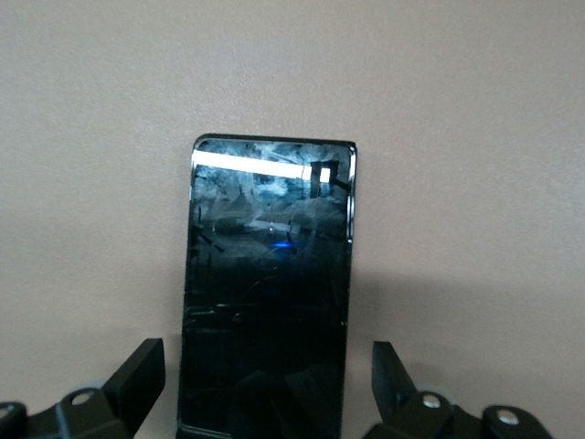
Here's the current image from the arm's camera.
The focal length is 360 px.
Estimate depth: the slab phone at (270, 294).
152 millimetres

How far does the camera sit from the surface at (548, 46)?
167 millimetres

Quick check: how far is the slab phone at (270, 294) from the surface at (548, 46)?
175 millimetres

